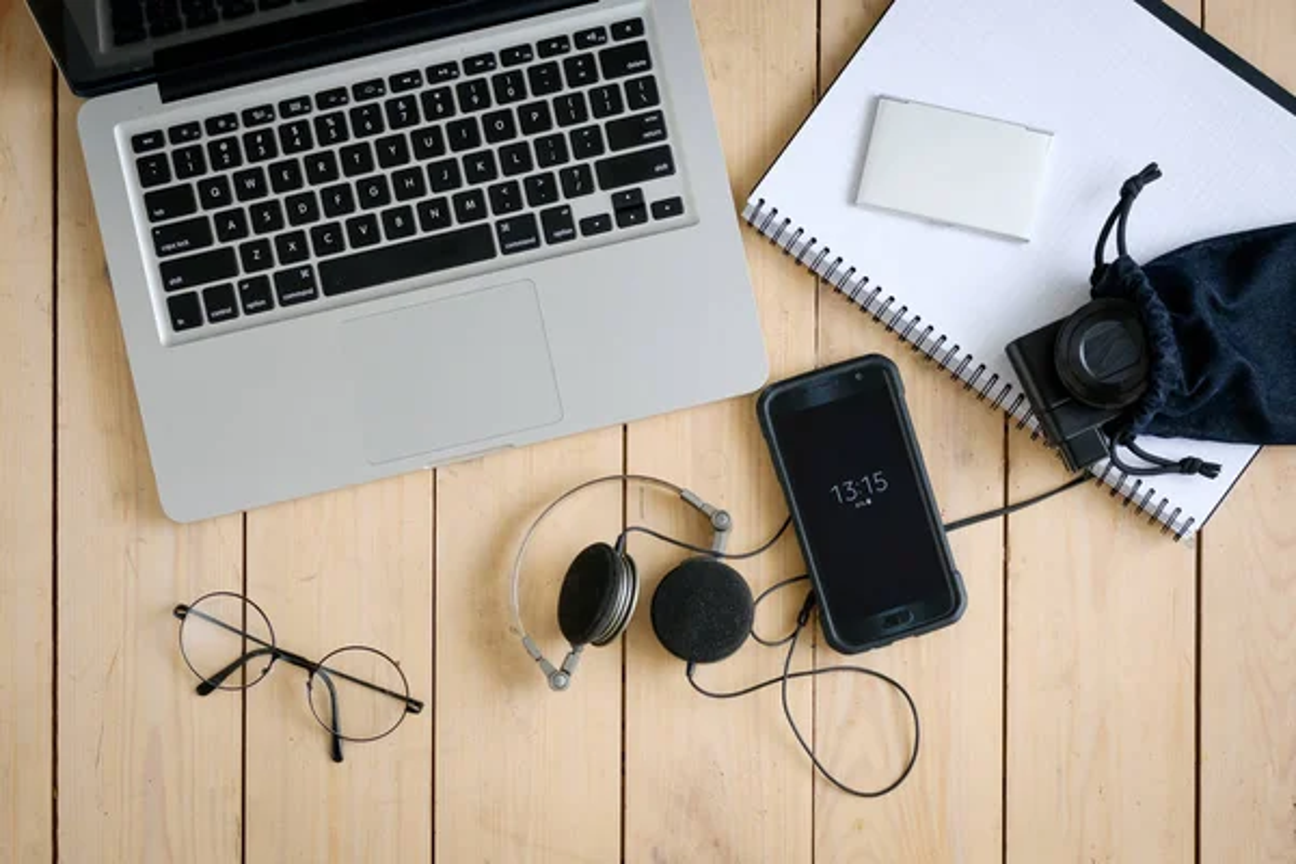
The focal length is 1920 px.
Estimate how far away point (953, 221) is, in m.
1.002
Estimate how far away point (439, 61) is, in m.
0.990
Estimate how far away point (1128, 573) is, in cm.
101.8
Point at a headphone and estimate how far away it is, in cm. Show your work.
Location: (679, 610)
Edges: (523, 541), (921, 726)
Apparent size = √((921 - 523)² + (726 - 541)²) = 439 px
Real size ≈ 22.6 cm
Distance = focal length × real size / apparent size = 1920 × 22.6 / 439 = 98.8 cm
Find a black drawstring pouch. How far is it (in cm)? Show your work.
Location: (1208, 335)
Edges: (1154, 165), (1217, 474)
Apparent size = √((1217 - 1154)² + (474 - 165)²) = 315 px
Real size ≈ 16.2 cm
Distance = focal length × real size / apparent size = 1920 × 16.2 / 315 = 98.7 cm
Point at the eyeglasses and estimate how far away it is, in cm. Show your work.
Location: (340, 672)
Edges: (176, 616), (415, 713)
Apparent size = √((415 - 176)² + (713 - 616)²) = 258 px
Real size ≈ 13.8 cm
Distance = focal length × real size / apparent size = 1920 × 13.8 / 258 = 102.7 cm
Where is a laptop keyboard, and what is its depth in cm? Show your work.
Location: (407, 176)
Edges: (152, 236), (662, 115)
Apparent size = √((662 - 152)² + (236 - 115)²) = 524 px
Real size ≈ 26.9 cm
Distance = focal length × real size / apparent size = 1920 × 26.9 / 524 = 98.6 cm
